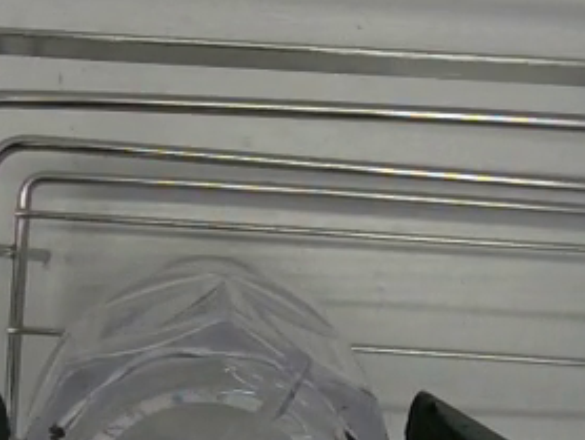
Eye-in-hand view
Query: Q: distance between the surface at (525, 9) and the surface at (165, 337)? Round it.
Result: ~18 cm.
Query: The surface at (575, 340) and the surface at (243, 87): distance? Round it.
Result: ~12 cm.
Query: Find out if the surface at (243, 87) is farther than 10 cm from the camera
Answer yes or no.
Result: Yes.
